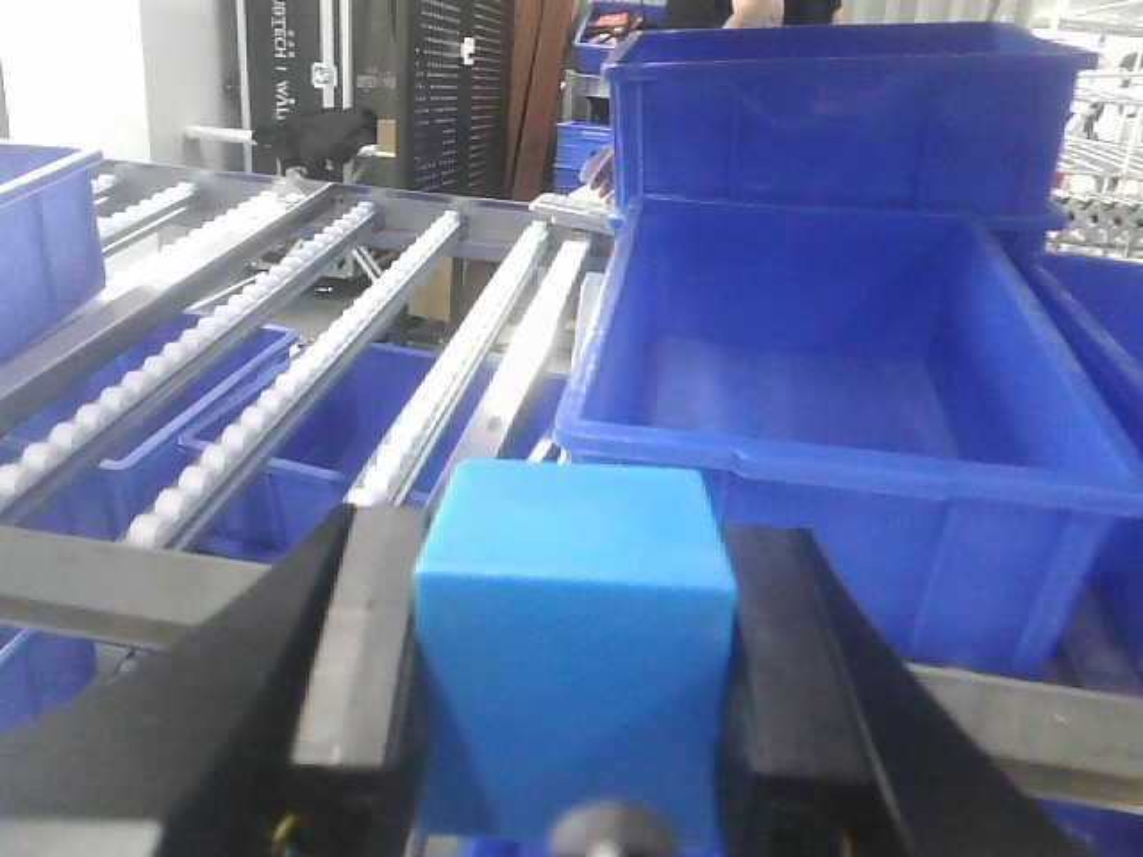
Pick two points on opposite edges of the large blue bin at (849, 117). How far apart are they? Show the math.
Actual size ≈ 41.5 cm
Opposite edges: (613, 106), (1061, 128)
Size in pixels = √((1061 - 613)² + (128 - 106)²) = 449 px
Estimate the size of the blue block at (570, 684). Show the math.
Actual size ≈ 4.0 cm
Opposite edges: (564, 810), (581, 466)
Size in pixels = √((581 - 564)² + (810 - 466)²) = 344 px
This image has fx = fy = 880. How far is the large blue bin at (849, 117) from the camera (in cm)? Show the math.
Depth = focal length × actual size / size in pixels = 880 × 41.5 / 449 = 81.3 cm
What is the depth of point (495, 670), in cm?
9.3
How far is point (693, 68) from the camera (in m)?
0.849
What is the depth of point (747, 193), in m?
0.902
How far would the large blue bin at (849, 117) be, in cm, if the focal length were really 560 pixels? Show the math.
Depth = focal length × actual size / size in pixels = 560 × 41.5 / 449 = 51.8 cm
